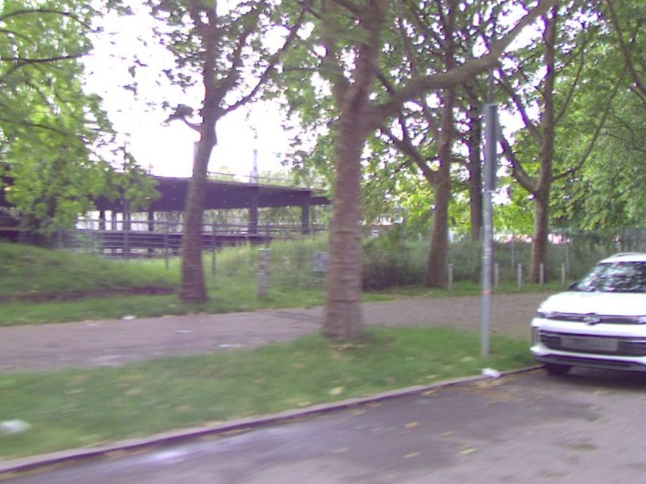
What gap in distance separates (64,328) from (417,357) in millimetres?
5660

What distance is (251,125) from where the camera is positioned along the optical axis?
28058 millimetres

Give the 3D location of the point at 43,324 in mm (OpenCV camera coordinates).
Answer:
(-4725, 1363, 12741)

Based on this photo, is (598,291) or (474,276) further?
(474,276)

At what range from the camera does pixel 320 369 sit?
32.5 ft

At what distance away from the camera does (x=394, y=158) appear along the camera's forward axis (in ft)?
148

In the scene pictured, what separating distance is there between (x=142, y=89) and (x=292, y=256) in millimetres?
8378

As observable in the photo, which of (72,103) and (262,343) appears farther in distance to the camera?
(72,103)

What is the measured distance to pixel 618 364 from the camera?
10.3m

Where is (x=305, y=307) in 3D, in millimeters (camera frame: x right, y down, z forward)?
(-434, 1409, 17821)

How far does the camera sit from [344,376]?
970 cm

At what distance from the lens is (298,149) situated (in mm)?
28014

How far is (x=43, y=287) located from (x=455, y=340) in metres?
9.15

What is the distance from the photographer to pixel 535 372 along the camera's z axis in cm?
1120

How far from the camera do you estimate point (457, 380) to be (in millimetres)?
10084

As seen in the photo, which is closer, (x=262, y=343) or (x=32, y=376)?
(x=32, y=376)

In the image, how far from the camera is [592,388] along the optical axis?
10099mm

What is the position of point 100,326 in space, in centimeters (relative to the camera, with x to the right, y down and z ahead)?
(-376, 139, 1290)

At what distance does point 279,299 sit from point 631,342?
9657mm

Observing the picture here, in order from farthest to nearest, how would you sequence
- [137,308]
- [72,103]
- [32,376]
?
1. [72,103]
2. [137,308]
3. [32,376]

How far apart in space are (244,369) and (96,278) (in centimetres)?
992

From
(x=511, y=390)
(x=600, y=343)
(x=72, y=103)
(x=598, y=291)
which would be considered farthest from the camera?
(x=72, y=103)

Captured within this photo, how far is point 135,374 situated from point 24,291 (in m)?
8.86
